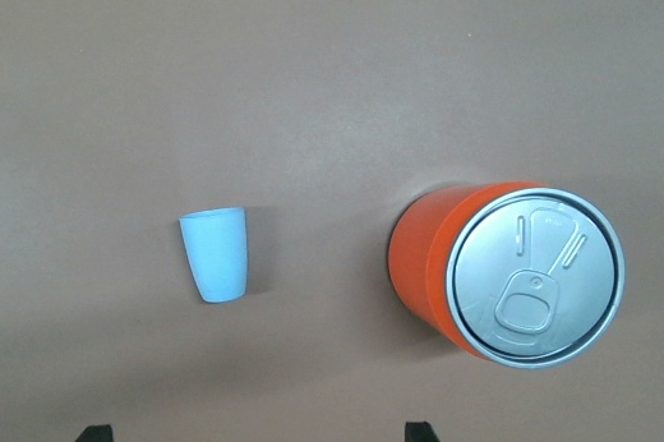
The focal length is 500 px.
**Question:** In a vertically flipped version of this photo, is the light blue cup on the left or right?
**Answer:** left

**Question:** For a person facing the camera, which one is on their right, the light blue cup or the grey lid?
**Answer:** the light blue cup

